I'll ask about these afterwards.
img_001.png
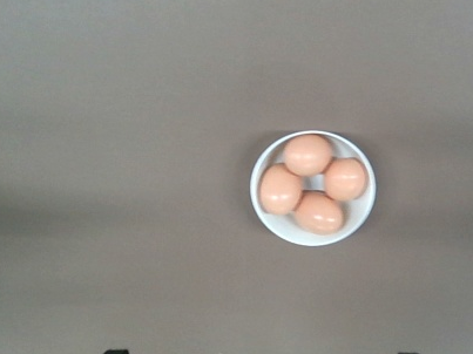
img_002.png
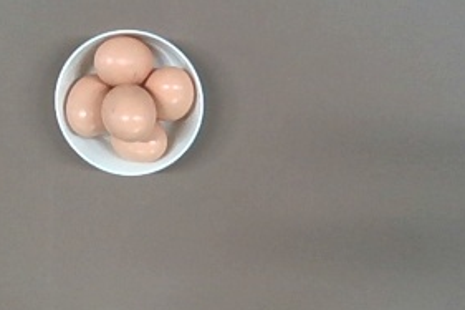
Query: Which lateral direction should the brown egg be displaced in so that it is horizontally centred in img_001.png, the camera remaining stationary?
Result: left
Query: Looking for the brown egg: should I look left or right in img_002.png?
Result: left
